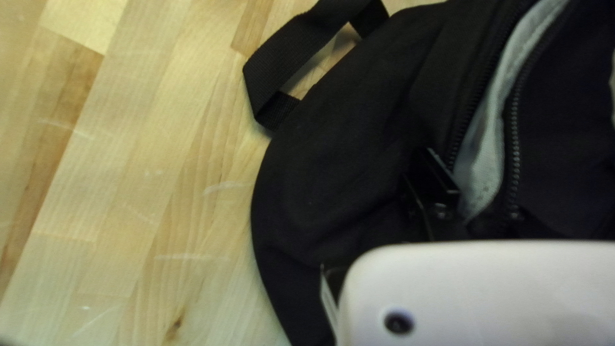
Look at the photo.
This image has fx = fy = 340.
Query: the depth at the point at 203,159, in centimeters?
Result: 20.7 cm from the camera.
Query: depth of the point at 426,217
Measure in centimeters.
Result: It's 11.3 cm away.
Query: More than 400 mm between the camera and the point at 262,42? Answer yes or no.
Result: No
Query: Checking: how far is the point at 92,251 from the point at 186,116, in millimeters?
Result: Looks like 89 mm.
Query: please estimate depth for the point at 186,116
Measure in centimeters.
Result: Its depth is about 19.8 cm.
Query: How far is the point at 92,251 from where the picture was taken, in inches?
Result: It's about 7.2 in away.
